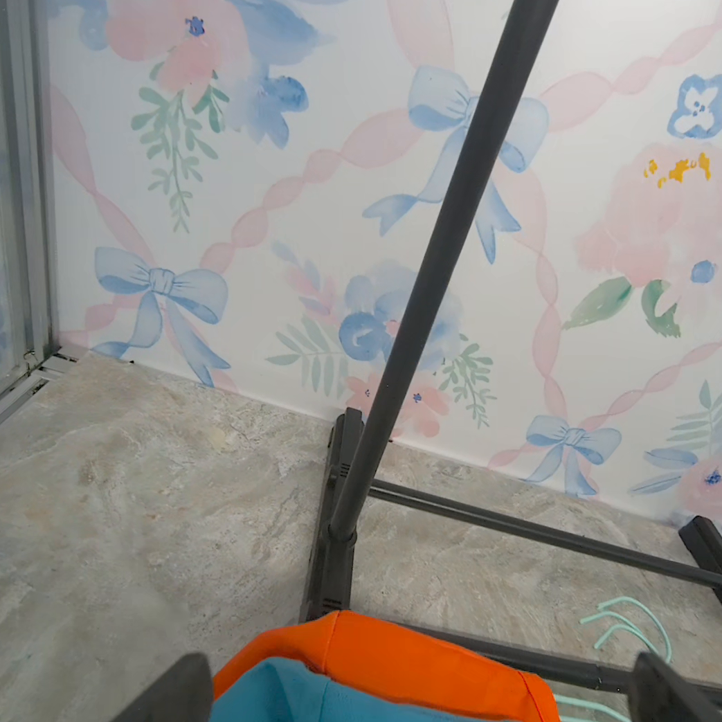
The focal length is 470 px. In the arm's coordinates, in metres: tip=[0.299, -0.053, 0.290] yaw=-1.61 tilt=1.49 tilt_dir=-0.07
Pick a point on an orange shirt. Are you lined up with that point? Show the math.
Orange shirt: pixel (401, 666)
Spot straight below the gripper: below the picture
Error right in the picture ≈ 0.047 m
Error up in the picture ≈ 0.093 m
Picture right, in the arm's axes = (cos(yaw), sin(yaw)) = (cos(-1.61), sin(-1.61)) = (-0.039, -0.999)
Picture up, in the arm's axes = (-sin(yaw), cos(yaw)) = (0.999, -0.039)
Move = error right · picture right + error up · picture up = 0.047 · (-0.039, -0.999) + 0.093 · (0.999, -0.039) = (0.091, -0.051) m
New position = tip + move = (0.299, -0.053) + (0.091, -0.051) = (0.390, -0.104) m
Distance to move = √(0.091² + (-0.051)²) = 0.104 m
Lined up (within 0.02 m)? 0.104 ≥ 0.02, so no
